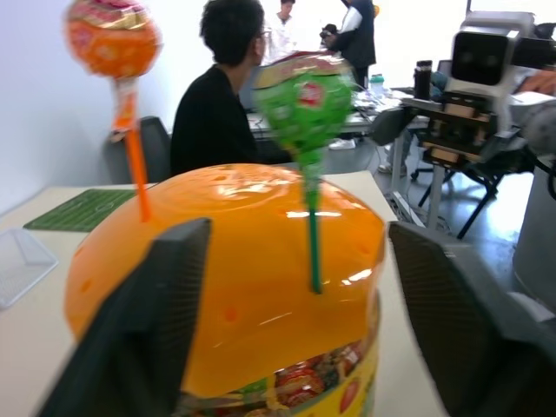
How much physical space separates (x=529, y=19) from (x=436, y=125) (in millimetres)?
91

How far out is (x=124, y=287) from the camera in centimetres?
6.9

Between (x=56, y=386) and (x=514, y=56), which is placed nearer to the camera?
(x=56, y=386)

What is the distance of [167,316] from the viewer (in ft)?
0.222

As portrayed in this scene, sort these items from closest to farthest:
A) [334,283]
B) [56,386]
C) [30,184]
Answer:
[56,386] → [334,283] → [30,184]

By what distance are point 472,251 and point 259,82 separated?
72mm

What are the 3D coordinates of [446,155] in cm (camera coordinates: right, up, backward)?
(14.0, 4.5, -28.3)

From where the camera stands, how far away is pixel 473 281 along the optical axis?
68 mm

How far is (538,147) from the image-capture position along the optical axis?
0.312 meters

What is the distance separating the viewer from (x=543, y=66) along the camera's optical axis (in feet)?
0.795

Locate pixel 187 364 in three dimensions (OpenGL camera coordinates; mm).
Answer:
(-21, -35, -78)

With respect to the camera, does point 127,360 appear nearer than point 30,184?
Yes

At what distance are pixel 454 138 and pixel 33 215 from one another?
2.647 ft

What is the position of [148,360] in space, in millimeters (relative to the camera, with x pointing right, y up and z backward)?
(-24, -29, -64)

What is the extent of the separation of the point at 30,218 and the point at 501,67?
0.841 m

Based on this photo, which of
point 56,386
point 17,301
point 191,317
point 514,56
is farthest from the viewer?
point 17,301

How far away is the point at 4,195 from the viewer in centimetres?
70.6

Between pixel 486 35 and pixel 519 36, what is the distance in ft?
0.072

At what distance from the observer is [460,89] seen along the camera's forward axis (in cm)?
27.4

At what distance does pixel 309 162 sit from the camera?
10.2 centimetres

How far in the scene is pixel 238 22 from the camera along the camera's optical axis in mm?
937

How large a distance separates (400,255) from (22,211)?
0.874 m

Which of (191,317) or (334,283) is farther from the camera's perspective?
(334,283)
